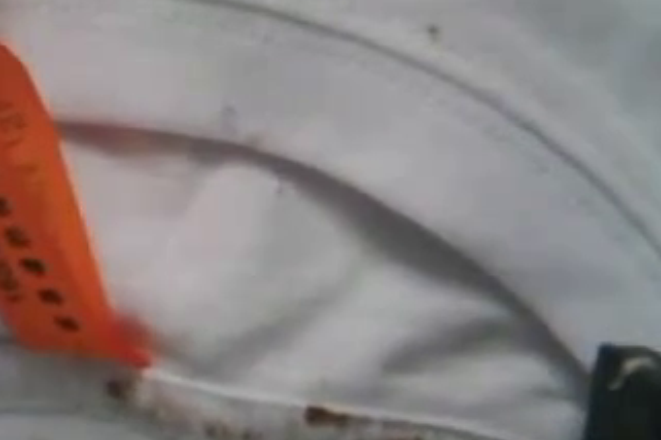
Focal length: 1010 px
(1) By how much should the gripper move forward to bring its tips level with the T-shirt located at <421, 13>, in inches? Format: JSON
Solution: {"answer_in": 0.9}
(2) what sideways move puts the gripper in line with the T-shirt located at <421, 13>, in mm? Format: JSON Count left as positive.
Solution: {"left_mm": -28}
